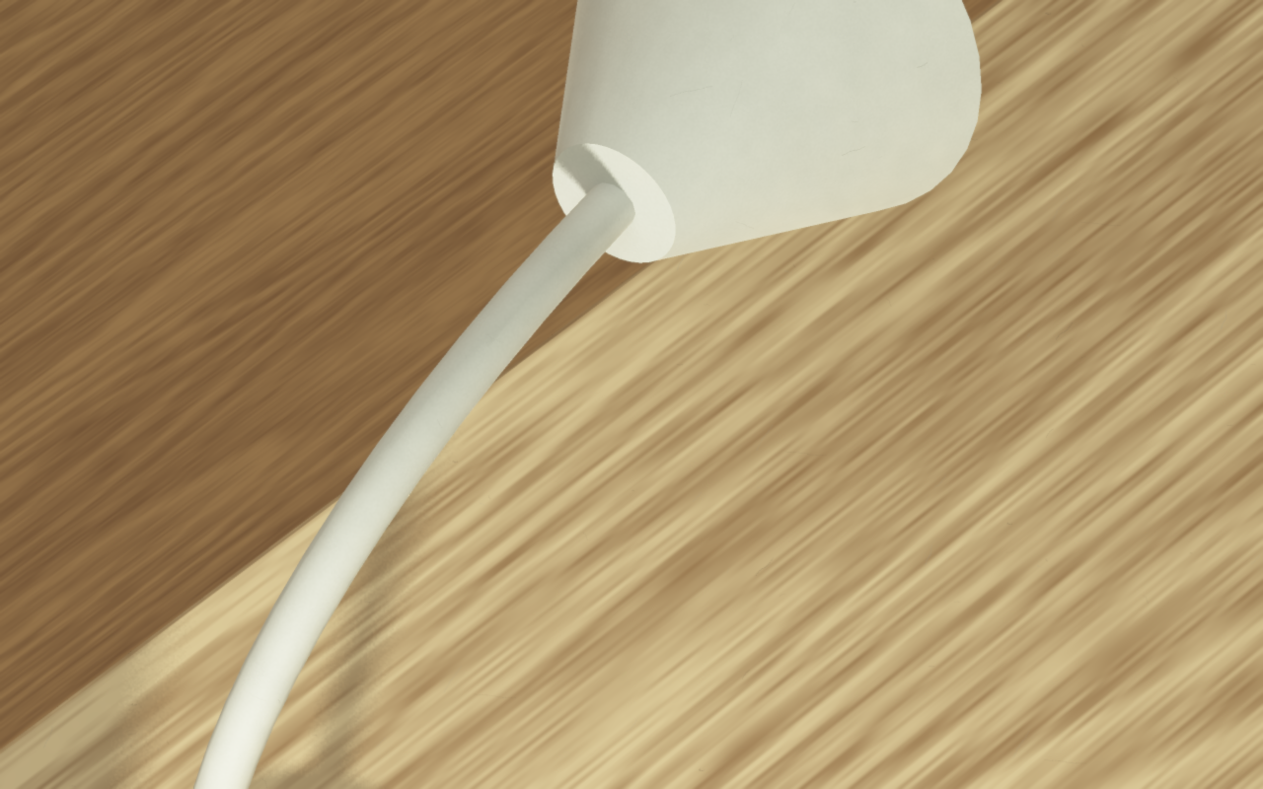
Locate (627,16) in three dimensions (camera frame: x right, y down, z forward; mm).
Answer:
(-1, -104, 674)

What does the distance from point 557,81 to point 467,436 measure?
85.1cm

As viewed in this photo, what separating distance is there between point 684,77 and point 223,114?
4.090 feet

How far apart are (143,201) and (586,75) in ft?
3.991

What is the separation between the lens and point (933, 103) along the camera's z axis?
2.259 feet

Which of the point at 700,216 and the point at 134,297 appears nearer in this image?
the point at 700,216

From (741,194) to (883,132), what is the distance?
4.7 centimetres

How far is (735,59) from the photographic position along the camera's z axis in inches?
26.02

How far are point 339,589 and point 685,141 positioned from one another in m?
0.151

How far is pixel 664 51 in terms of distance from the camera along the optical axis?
2.176ft

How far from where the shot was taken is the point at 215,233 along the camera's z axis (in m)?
1.831

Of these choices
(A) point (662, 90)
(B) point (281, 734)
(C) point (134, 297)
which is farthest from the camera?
(C) point (134, 297)

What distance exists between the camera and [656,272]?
3.520 feet

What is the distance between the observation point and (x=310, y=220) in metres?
1.833

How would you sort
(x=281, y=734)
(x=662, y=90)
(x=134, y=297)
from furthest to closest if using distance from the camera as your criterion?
(x=134, y=297), (x=281, y=734), (x=662, y=90)

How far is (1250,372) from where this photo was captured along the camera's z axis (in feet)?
3.476

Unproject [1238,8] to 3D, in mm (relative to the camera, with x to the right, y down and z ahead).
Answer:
(275, -175, 1107)

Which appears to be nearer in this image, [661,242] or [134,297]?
[661,242]

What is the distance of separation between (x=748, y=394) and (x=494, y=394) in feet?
0.359

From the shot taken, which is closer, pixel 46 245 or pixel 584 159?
pixel 584 159

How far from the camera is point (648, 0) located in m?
0.672

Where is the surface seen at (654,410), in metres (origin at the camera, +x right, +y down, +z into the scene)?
(0.010, 0.007, 1.055)

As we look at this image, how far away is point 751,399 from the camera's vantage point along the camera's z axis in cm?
105.7
